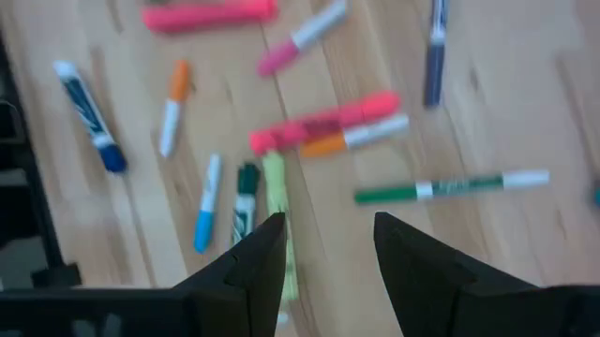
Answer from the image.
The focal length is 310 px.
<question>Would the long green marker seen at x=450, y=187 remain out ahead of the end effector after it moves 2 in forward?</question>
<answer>yes</answer>
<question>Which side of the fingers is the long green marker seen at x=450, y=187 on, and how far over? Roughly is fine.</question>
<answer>right: 4 in</answer>
